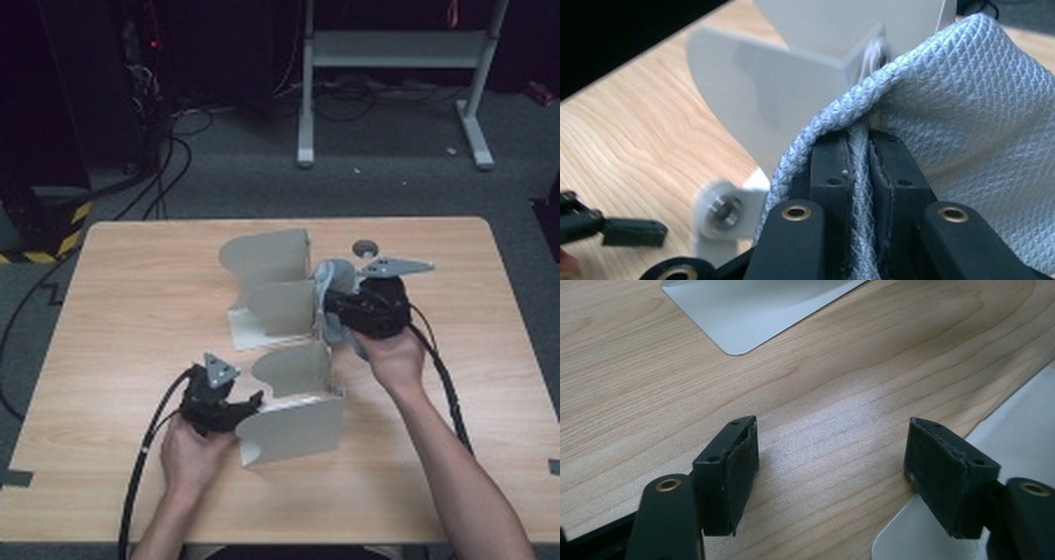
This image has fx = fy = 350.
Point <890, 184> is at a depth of 3.0 inches.
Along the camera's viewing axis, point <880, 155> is 3.5 inches out.
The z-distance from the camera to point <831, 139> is 3.8 inches.
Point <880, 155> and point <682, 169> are 10.3 inches apart.
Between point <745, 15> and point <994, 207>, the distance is 18.0 inches.
